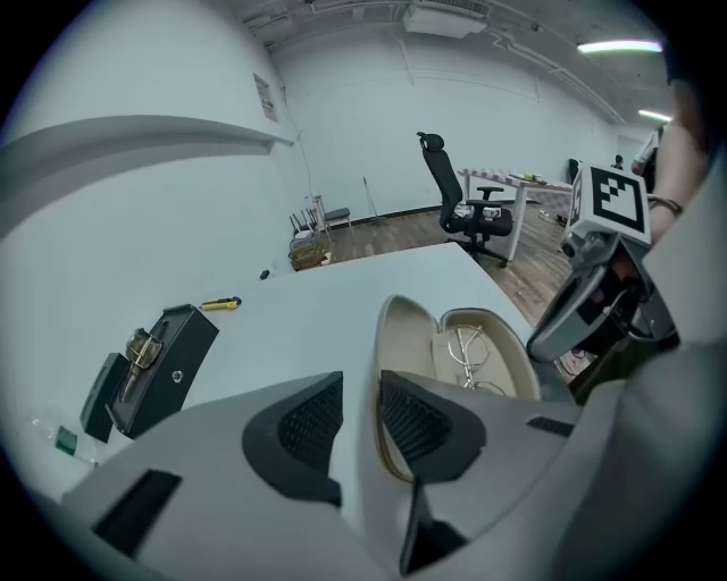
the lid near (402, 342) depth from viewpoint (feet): 0.5
